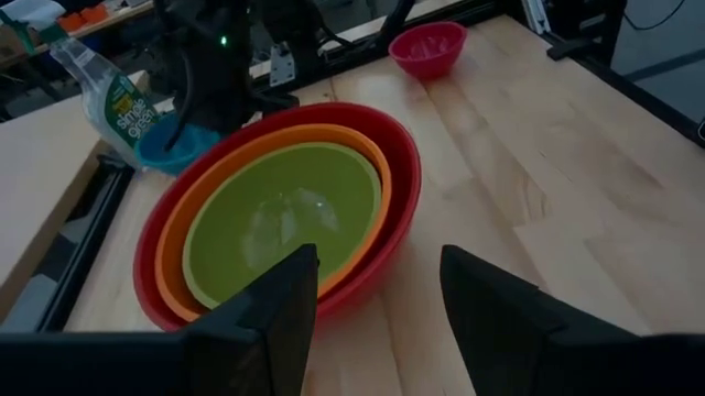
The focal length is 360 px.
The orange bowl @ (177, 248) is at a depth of 32.9 centimetres.
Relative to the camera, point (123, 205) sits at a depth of 58.2 centimetres.
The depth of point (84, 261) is 49.3 centimetres.
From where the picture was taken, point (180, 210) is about 35.0 centimetres away.
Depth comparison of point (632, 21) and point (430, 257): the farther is point (632, 21).
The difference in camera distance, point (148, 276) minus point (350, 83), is -33.5 centimetres.
